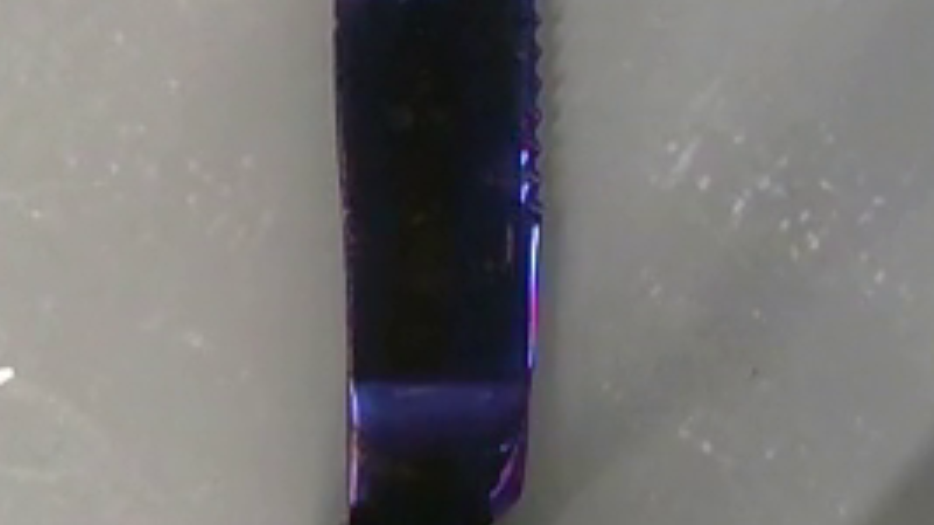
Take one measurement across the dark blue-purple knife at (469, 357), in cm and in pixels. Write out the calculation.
Real size ≈ 1.8 cm
Edges: (353, 358), (534, 357)
Apparent size = sqrt((534 - 353)^2 + (358 - 357)^2) = 181 px
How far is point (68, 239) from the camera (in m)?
0.137
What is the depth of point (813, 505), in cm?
14.9
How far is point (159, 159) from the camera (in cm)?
13.4
